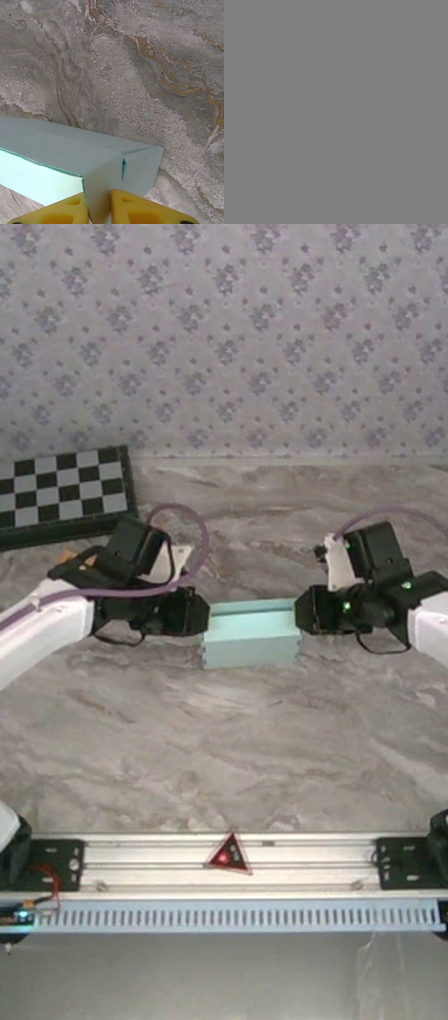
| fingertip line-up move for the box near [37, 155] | left: 3 cm and up: 2 cm |
